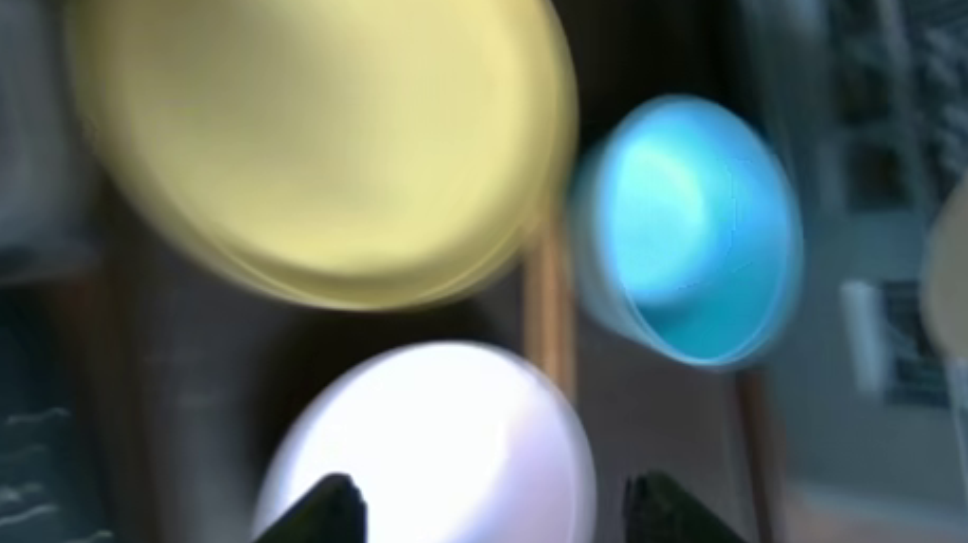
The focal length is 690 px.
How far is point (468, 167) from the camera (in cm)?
30.6
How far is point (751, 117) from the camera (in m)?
0.372
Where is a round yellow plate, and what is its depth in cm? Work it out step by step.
Location: (324, 83)
Endpoints: (81, 96), (573, 96)
Size in pixels = 573 - 81 = 492 px
Real size ≈ 19.4 cm
Depth = focal length * real size / size in pixels = 690 * 19.4 / 492 = 27.2 cm
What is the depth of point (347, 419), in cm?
26.2
